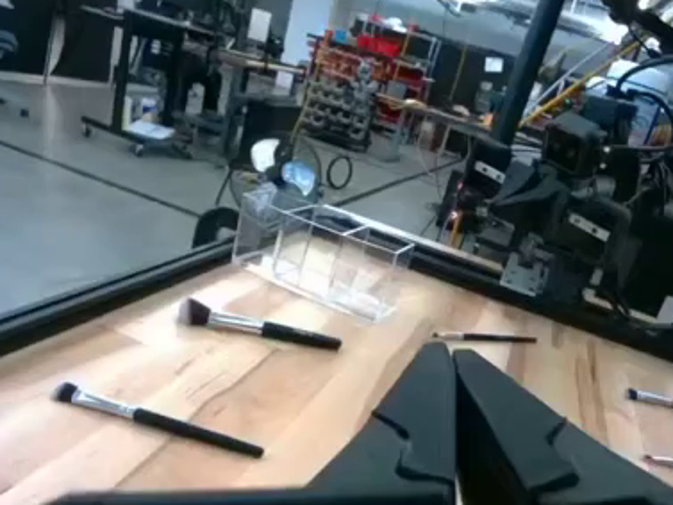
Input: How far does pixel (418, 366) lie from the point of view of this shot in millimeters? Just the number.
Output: 95
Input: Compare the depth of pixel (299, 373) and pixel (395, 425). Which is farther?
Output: pixel (299, 373)
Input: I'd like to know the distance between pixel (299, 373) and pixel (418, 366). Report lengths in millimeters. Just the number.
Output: 270
